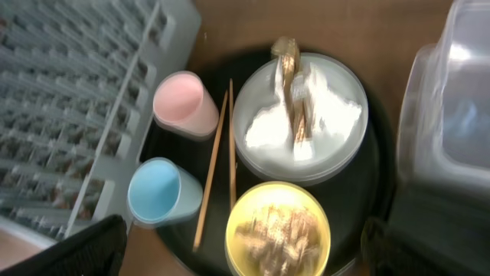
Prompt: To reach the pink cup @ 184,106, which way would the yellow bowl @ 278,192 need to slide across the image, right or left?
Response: left

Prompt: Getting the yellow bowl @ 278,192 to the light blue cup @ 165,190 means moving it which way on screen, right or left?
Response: left

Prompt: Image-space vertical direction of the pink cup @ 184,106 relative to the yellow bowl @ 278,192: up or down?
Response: up

